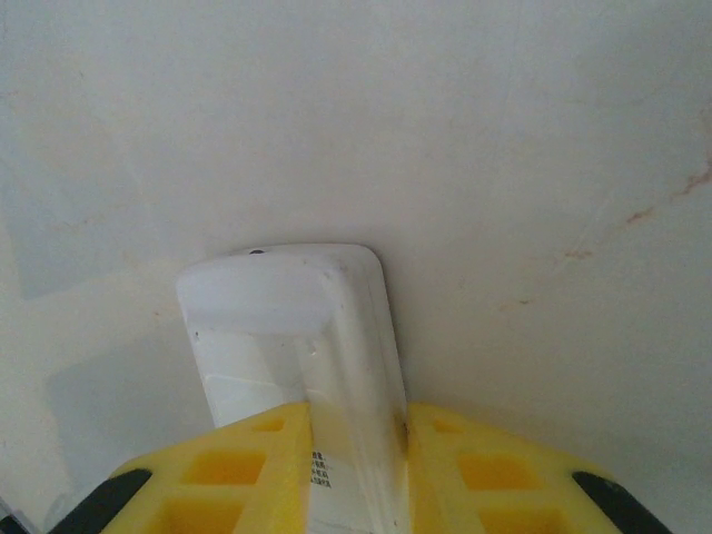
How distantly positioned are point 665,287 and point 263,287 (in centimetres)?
6.7

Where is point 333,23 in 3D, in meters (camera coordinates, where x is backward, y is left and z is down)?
(-0.078, 0.004, -0.043)

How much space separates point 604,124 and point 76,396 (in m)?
0.23

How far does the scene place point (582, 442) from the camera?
76 mm

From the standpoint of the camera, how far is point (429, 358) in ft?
0.29

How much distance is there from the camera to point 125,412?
178 mm

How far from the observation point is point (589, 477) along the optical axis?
62mm

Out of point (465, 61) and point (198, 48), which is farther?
point (198, 48)

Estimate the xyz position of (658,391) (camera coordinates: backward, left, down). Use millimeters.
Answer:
(-67, -47, 19)

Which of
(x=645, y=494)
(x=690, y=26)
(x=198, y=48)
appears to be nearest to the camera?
(x=690, y=26)

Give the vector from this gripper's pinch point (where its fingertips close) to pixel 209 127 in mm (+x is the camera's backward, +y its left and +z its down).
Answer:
(-8, 35, -66)

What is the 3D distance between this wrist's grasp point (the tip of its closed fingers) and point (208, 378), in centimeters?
3.8

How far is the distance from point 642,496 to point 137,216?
5.41 inches

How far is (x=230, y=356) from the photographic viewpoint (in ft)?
0.32

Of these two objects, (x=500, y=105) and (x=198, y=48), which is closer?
(x=500, y=105)

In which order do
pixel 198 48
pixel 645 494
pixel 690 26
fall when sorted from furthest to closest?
pixel 198 48
pixel 645 494
pixel 690 26

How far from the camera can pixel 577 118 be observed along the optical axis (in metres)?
0.06

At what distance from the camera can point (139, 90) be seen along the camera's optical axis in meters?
0.11

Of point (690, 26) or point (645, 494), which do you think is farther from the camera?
point (645, 494)

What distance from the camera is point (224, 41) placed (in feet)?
0.30

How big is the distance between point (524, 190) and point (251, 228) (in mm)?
63

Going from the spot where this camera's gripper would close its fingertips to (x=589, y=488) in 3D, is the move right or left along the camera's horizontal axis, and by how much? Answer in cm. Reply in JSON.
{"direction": "right", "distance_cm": 3.1}

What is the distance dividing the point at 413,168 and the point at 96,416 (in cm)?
19.5

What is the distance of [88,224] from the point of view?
0.482 ft

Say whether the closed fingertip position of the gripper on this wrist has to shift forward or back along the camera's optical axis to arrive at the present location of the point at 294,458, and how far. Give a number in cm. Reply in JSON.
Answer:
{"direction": "back", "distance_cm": 2.4}

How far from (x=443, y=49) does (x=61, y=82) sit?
0.394 feet

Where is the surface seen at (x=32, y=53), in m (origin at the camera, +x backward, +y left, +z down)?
(-0.134, 0.099, -0.066)
